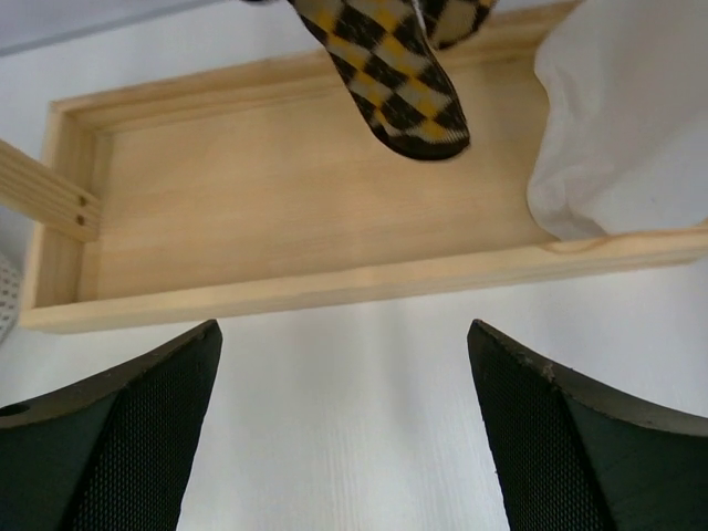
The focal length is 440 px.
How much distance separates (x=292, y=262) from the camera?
39.9cm

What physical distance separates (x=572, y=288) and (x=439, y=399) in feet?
0.469

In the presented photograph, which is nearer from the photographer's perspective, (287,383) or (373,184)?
(287,383)

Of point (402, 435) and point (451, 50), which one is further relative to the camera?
point (451, 50)

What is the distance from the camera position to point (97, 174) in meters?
0.465

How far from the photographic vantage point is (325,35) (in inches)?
8.81

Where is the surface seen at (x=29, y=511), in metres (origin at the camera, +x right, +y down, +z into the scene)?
(-0.048, 0.036, 0.063)

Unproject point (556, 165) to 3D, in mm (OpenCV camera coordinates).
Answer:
(172, -88, 366)

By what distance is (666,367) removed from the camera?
32.7 centimetres

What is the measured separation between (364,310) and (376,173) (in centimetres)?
13.1

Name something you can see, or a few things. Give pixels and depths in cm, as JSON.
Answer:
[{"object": "white cloth garment", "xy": [620, 112], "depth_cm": 29.8}]

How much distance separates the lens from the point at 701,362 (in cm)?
32.4

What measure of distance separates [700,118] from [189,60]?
0.495 metres

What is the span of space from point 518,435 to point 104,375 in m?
0.099

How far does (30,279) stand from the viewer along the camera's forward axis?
1.265 feet

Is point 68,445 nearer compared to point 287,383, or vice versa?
point 68,445

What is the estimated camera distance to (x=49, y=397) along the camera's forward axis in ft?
0.278

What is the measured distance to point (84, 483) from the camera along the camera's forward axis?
0.242ft
